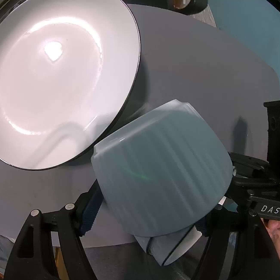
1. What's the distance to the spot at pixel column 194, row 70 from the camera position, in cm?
13.8
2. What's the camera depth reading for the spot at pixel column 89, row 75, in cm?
10.9
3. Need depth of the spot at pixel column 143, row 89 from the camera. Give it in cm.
13.0
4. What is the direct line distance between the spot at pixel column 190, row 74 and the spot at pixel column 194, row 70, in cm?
1.1
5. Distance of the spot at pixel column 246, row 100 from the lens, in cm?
17.2
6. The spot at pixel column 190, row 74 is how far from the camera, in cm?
13.8
